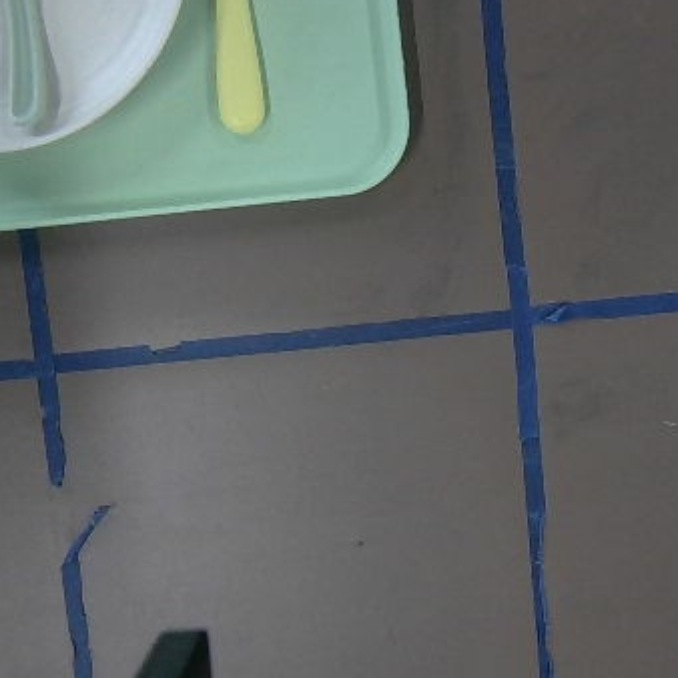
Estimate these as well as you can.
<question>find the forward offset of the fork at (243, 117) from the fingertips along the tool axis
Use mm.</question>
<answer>313 mm</answer>
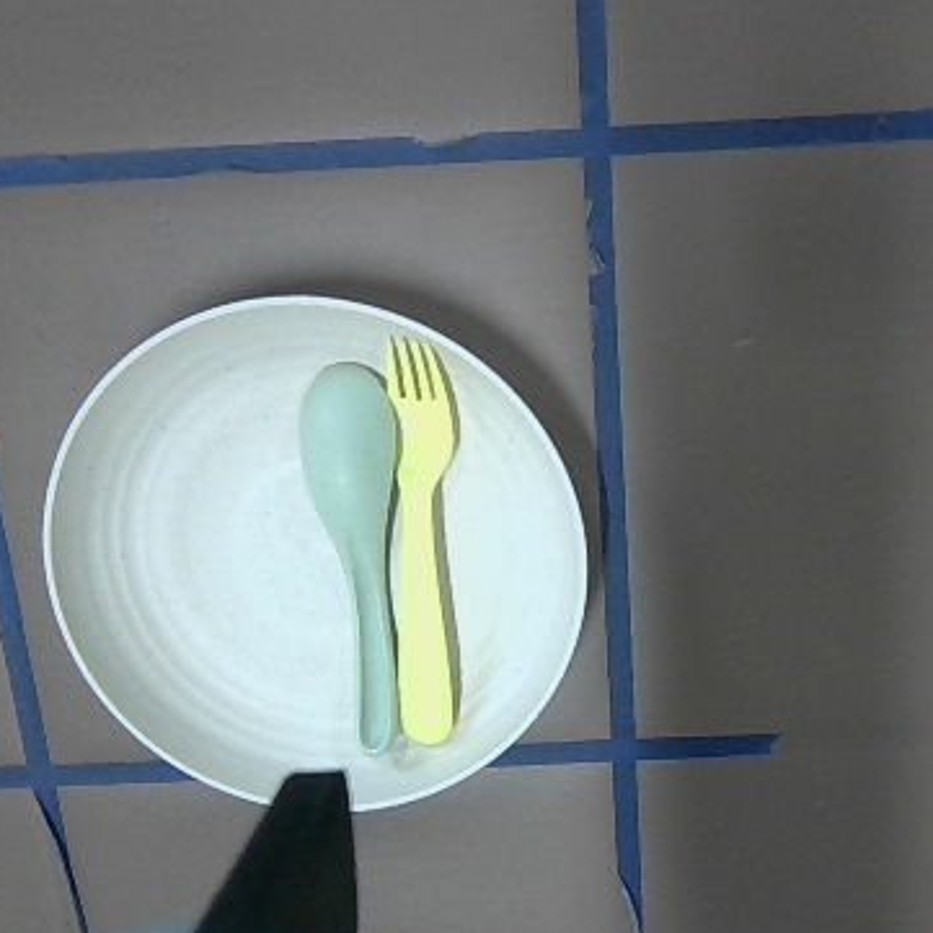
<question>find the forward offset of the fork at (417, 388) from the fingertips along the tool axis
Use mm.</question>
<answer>292 mm</answer>
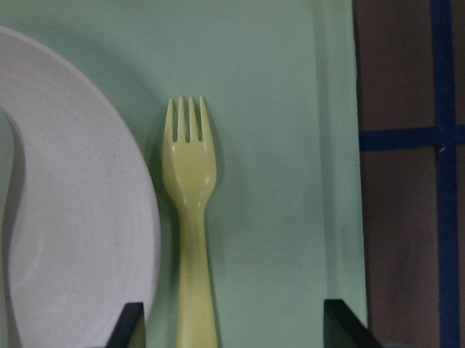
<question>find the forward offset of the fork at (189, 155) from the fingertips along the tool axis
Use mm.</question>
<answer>32 mm</answer>
